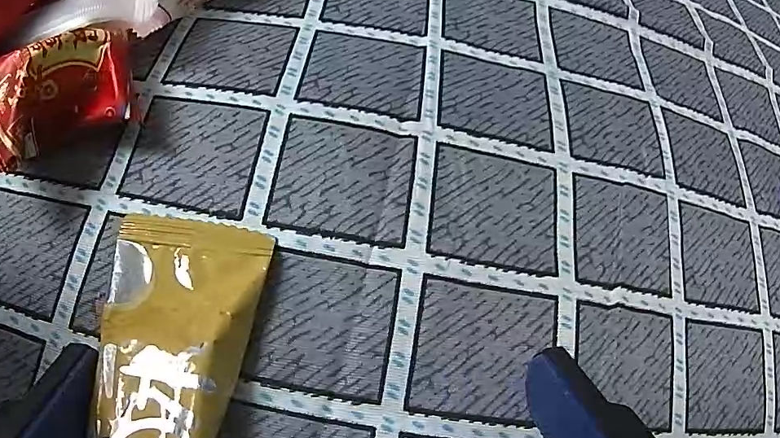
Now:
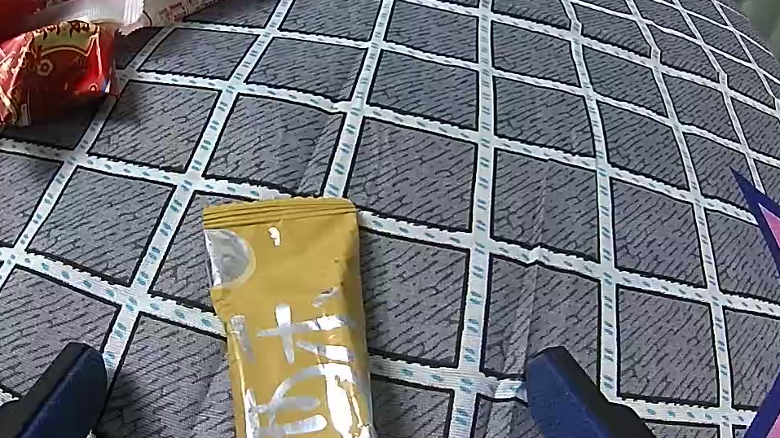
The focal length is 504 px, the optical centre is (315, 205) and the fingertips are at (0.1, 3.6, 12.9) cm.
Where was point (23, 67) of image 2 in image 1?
[22, 95]
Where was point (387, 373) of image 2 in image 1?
out of view
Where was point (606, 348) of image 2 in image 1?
[677, 386]
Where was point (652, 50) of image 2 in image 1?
[705, 41]
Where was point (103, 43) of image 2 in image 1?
[117, 54]
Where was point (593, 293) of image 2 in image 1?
[667, 330]
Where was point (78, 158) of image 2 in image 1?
[107, 201]
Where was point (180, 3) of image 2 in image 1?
out of view
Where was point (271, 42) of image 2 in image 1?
[315, 39]
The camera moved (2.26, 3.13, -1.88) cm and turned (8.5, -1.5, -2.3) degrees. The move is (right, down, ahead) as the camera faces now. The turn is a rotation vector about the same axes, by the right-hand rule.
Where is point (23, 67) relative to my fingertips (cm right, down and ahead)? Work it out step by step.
Same point in image 1: (22, 95)
Lens distortion: too large to triangulate
Depth by eye: about 13.8 cm
Right of the camera: about -9.4 cm
Down from the camera: about -4.5 cm
Offset = (right, down, depth) - fingertips = (-9.4, -4.5, 13.8) - (0.1, 3.6, 12.9) = (-9.5, -8.1, 0.9) cm
Between the fingers? no
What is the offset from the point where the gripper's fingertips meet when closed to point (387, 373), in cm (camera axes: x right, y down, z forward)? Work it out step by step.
Same point in image 1: out of view, so can't triangulate
Depth by eye: about 11.0 cm
Right of the camera: about 1.7 cm
Down from the camera: about 3.8 cm
Offset = (right, down, depth) - fingertips = (1.7, 3.8, 11.0) - (0.1, 3.6, 12.9) = (1.6, 0.2, -1.9) cm
Between the fingers? yes
